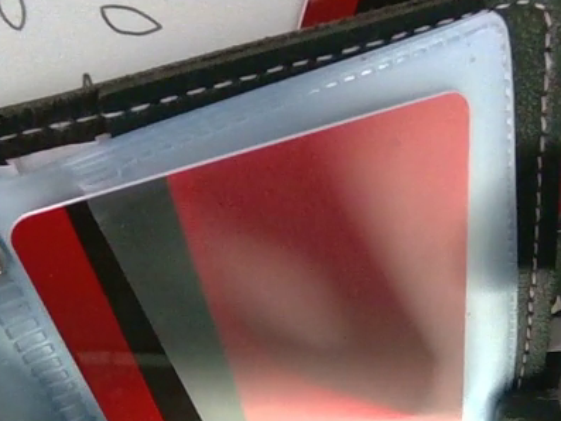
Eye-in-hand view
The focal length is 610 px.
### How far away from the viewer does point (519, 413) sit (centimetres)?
10.3 cm.

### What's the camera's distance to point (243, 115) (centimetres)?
6.7 cm.

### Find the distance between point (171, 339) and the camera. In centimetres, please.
7.6 cm.

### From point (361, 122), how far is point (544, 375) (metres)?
0.065 m.

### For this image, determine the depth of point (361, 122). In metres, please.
0.070 m.

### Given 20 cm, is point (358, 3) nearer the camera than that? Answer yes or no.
Yes.

